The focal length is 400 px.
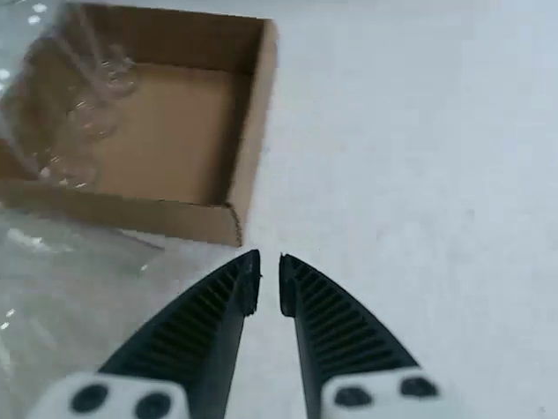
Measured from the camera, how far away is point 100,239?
0.810 ft

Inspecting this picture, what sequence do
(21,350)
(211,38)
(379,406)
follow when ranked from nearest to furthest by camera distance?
1. (379,406)
2. (21,350)
3. (211,38)

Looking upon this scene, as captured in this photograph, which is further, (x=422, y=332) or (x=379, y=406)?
(x=422, y=332)

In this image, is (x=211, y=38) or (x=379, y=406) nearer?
(x=379, y=406)

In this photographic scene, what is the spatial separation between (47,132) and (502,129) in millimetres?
320

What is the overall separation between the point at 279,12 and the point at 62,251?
26.6cm

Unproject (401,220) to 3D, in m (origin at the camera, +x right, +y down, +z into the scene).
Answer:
(0.079, 0.007, 0.261)

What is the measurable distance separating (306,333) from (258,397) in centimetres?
13.8

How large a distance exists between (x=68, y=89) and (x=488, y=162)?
30.0 centimetres

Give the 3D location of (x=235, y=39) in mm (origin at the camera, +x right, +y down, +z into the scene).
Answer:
(-32, -125, 293)

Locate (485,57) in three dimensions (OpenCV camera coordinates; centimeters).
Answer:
(17.0, -12.5, 33.2)

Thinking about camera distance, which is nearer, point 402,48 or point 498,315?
point 498,315

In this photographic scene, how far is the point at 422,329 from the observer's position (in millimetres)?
234

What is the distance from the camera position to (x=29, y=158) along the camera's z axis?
25.0cm

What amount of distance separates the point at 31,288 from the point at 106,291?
0.043 metres

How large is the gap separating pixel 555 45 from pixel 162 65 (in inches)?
13.05

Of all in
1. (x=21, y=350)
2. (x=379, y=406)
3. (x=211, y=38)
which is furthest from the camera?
(x=211, y=38)

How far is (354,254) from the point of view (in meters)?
0.251

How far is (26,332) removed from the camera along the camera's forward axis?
224 mm

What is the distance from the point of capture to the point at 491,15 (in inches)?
14.13

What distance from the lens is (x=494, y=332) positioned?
235 millimetres

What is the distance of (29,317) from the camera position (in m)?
0.228

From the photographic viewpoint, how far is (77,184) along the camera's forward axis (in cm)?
26.4
